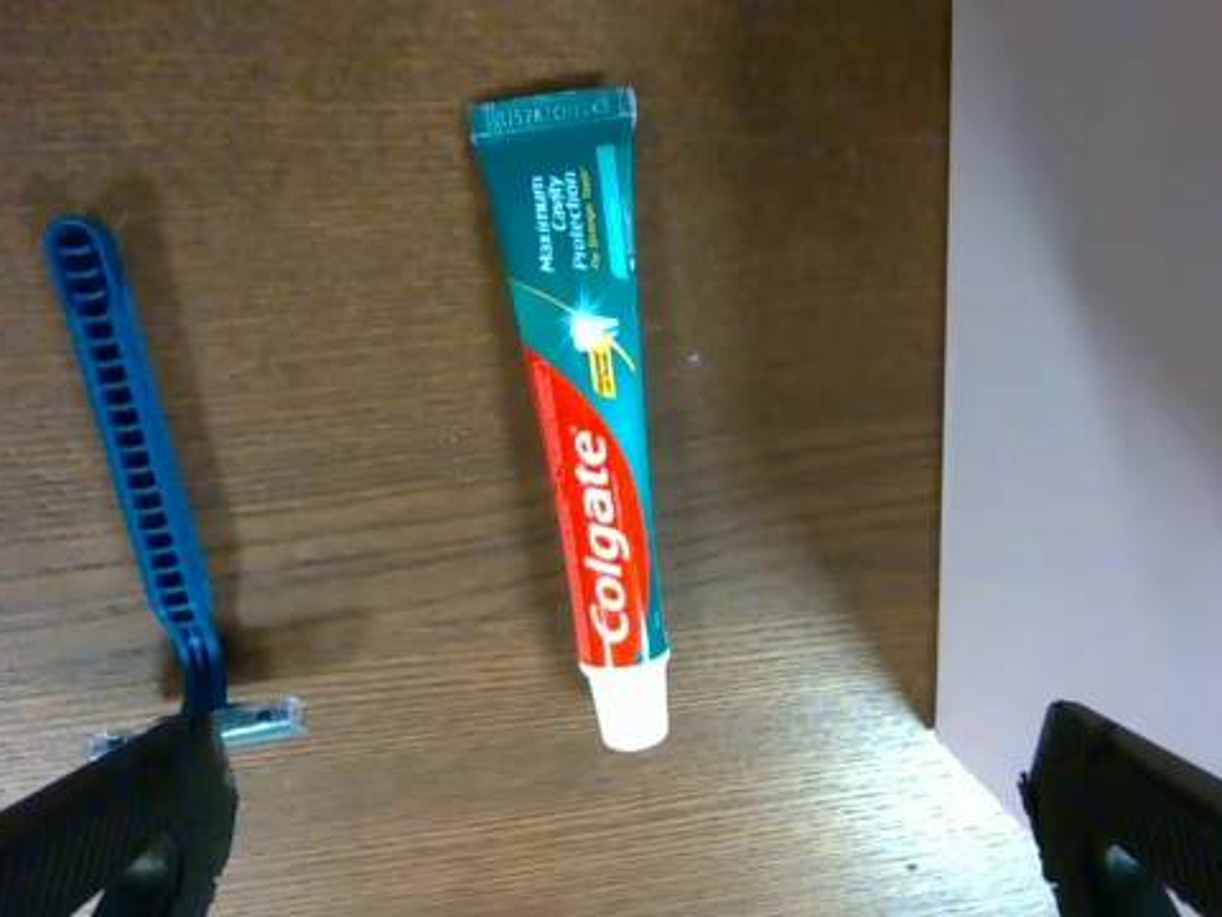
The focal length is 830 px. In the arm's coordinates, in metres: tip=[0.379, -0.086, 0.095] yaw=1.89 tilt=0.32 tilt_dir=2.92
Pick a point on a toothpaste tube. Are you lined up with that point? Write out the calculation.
Toothpaste tube: at (548, 138)
Going straight down, the gripper lands at: (569, 543)
Offset right in the picture ≈ -0.003 m
Offset up in the picture ≈ 0.084 m
Picture right, in the arm's axes = (cos(yaw), sin(yaw)) = (cos(1.89), sin(1.89)) = (-0.314, 0.949)
Picture up, in the arm's axes = (-sin(yaw), cos(yaw)) = (-0.949, -0.314)
Move = offset right × picture right + offset up × picture up = -0.003 × (-0.314, 0.949) + 0.084 × (-0.949, -0.314) = (-0.079, -0.029) m
Goal = tip + move = (0.379, -0.086) + (-0.079, -0.029) = (0.300, -0.115) m
Length of the move = √((-0.079)² + (-0.029)²) = 0.084 m
Lined up (within 0.02 m)? 0.084 ≥ 0.02, so no
